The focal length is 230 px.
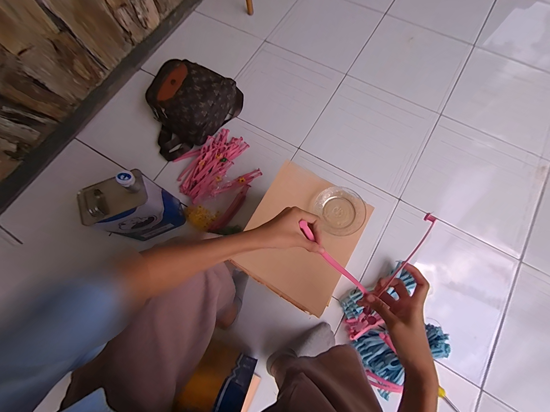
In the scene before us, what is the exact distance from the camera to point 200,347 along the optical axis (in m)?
0.423

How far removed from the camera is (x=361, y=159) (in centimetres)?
101.7

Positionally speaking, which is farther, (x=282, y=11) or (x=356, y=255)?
(x=282, y=11)

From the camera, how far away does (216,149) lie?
2.641 ft

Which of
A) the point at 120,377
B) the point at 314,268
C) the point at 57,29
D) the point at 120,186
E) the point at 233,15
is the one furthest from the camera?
the point at 233,15

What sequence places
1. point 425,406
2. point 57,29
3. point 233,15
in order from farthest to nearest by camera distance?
point 233,15, point 57,29, point 425,406

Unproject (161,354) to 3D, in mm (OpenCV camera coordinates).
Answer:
(-171, 226, 355)

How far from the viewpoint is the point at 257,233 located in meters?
0.359

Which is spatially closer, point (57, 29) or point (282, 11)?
point (57, 29)

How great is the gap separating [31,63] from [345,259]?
1063 millimetres

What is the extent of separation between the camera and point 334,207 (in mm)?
542

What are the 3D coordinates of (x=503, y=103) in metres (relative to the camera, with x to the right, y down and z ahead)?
(0.930, -0.416, 0.955)

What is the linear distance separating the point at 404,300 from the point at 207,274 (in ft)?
1.001

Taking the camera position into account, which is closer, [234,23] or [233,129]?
[233,129]

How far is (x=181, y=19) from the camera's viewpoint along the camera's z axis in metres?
1.007

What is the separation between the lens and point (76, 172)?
3.007 feet

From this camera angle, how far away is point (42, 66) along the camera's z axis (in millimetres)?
731

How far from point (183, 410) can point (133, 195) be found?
18.80 inches

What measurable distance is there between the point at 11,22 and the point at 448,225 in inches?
57.51

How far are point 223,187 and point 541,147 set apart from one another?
1.144 metres

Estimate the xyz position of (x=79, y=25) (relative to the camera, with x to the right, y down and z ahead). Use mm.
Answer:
(-633, -586, 759)

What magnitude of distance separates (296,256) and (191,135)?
1.834 feet

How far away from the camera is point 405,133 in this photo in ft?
3.014
